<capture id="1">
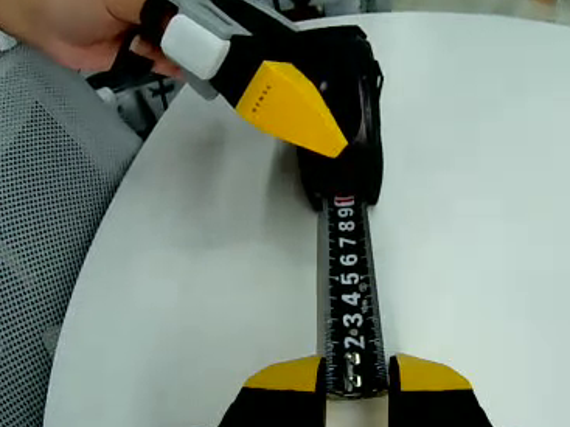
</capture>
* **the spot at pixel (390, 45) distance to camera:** 12.3 in.
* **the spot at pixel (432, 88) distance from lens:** 9.6 in.
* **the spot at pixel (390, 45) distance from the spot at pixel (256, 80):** 10.1 in.
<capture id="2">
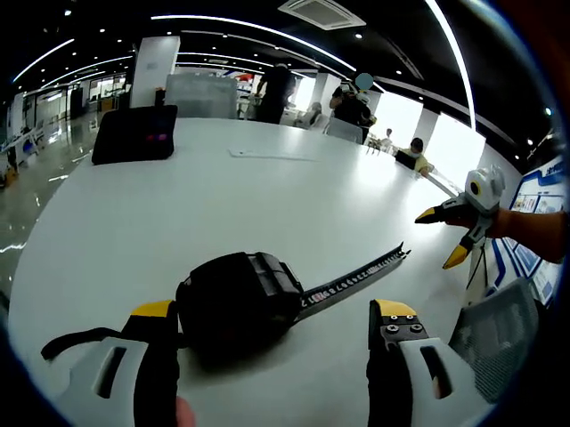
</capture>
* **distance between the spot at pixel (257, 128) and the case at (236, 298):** 35.4 in.
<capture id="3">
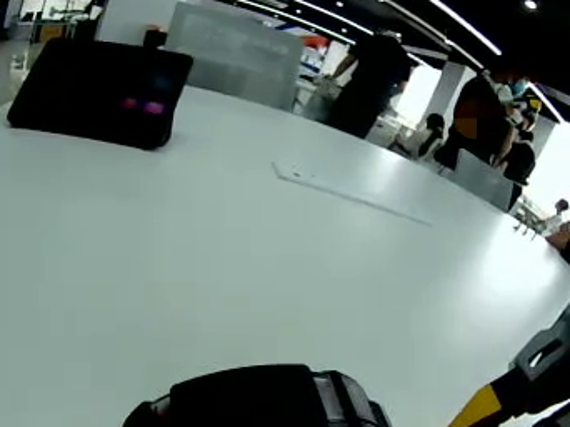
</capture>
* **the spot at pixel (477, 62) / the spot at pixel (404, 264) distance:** 241.8 in.
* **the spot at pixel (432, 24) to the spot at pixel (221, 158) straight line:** 227.6 in.
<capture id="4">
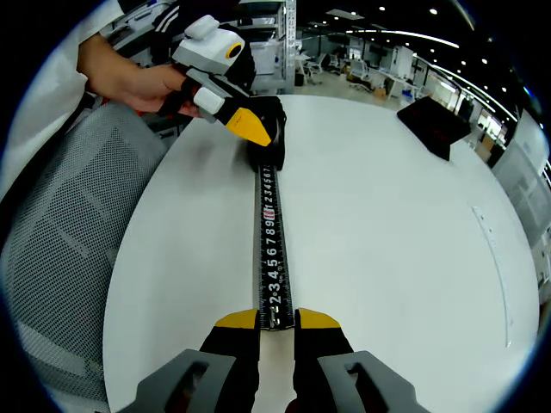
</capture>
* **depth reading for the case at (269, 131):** 7.4 in.
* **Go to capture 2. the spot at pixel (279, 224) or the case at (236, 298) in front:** The case at (236, 298).
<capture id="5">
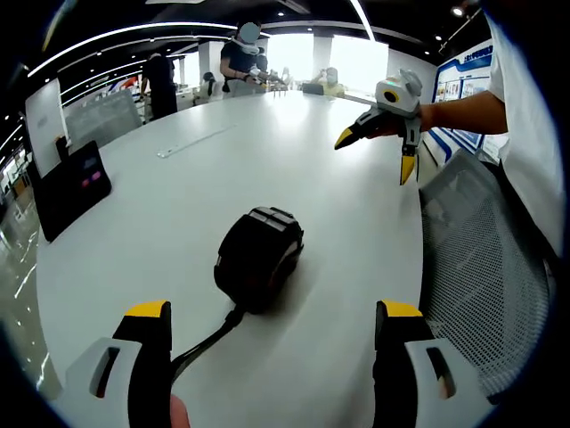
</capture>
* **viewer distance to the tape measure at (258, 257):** 4.9 in.
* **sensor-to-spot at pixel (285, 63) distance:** 164.8 in.
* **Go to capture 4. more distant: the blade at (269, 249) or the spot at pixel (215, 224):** The spot at pixel (215, 224).
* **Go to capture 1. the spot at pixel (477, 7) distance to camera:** 86.9 in.
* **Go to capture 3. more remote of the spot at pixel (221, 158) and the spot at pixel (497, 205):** The spot at pixel (497, 205).
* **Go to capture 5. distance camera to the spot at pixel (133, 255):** 8.0 in.
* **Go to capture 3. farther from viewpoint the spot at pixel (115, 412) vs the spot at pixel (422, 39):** The spot at pixel (422, 39).
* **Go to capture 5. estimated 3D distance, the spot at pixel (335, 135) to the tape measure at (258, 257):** 22.5 in.
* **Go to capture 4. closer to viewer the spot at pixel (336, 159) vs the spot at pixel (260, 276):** The spot at pixel (260, 276).
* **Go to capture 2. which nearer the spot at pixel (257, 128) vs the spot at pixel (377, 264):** The spot at pixel (377, 264).
